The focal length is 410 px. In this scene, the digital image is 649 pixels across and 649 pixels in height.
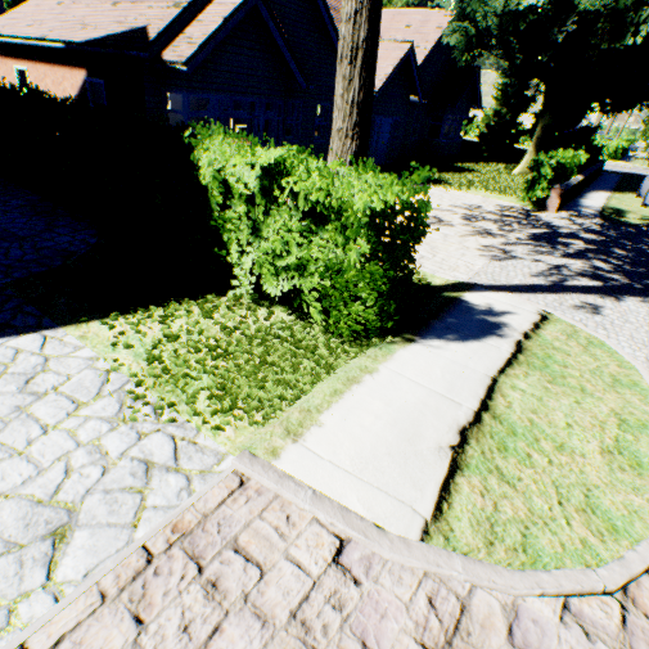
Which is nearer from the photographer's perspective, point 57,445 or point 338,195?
point 57,445

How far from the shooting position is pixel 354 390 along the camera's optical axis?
15.5 ft

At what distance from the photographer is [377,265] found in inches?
203

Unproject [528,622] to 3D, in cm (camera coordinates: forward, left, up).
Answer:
(283, -139, -202)

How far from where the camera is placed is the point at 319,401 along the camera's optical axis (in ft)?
14.7

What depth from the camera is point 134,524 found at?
314cm

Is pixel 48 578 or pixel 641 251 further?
pixel 641 251

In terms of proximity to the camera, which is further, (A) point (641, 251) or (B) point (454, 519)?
(A) point (641, 251)

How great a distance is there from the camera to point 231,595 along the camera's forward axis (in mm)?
2765

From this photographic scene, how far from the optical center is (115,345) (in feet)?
16.6

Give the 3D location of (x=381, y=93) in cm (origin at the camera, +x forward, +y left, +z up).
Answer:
(1905, -265, 1079)

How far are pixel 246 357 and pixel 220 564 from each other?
8.29 feet

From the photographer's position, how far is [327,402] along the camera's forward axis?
4.47m

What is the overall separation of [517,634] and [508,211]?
14516 millimetres

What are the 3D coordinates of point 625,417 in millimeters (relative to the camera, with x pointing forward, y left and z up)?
(4863, -3530, -1081)

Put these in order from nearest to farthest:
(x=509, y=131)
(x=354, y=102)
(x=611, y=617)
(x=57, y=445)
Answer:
(x=611, y=617)
(x=57, y=445)
(x=354, y=102)
(x=509, y=131)

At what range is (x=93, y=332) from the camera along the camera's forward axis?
5.28 metres

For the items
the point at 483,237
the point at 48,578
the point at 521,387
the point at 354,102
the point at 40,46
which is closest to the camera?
the point at 48,578

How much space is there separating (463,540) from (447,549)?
17 centimetres

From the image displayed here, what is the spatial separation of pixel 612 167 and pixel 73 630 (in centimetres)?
4519

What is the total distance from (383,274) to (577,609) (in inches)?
142

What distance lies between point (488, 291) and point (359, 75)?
446 centimetres

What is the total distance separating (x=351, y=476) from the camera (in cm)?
366
